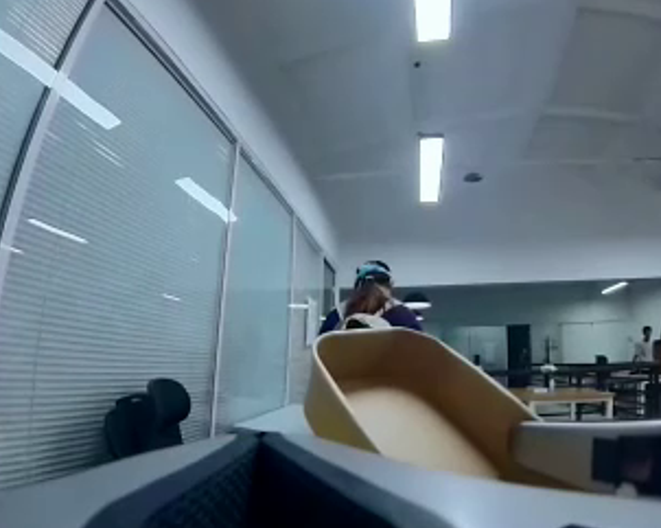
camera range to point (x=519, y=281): 420 cm.
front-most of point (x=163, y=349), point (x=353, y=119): Point (x=163, y=349).
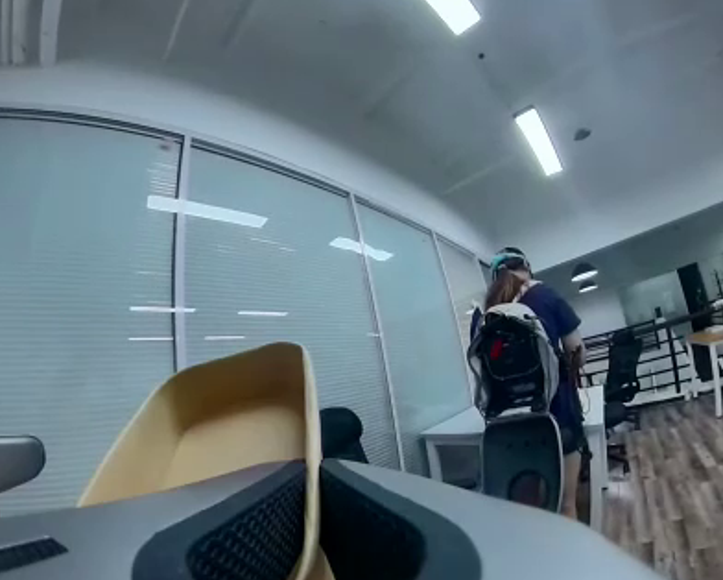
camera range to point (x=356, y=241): 175 cm.
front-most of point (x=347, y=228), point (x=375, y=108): Point (x=347, y=228).
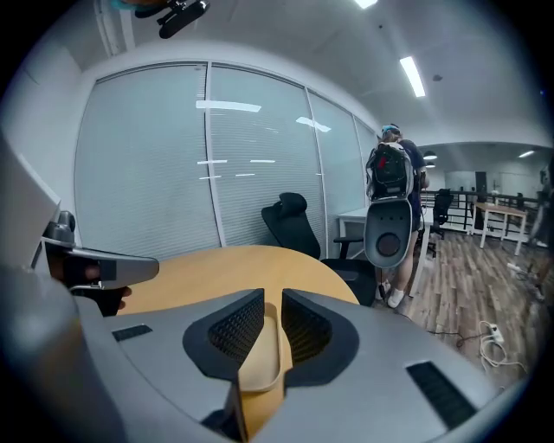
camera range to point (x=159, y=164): 64 cm.
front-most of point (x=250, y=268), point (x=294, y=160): Point (x=250, y=268).
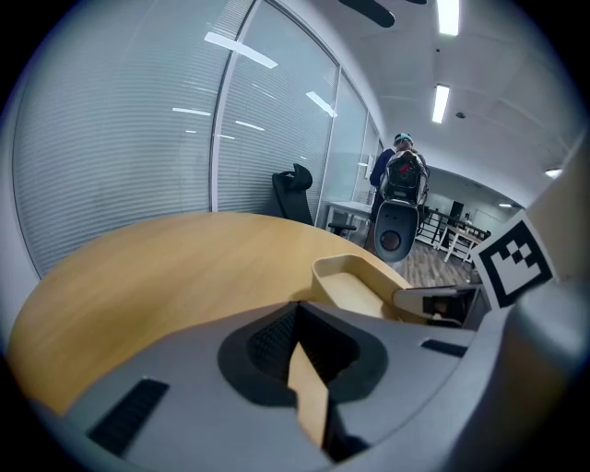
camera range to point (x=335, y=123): 118 cm.
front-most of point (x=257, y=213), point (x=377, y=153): Point (x=257, y=213).
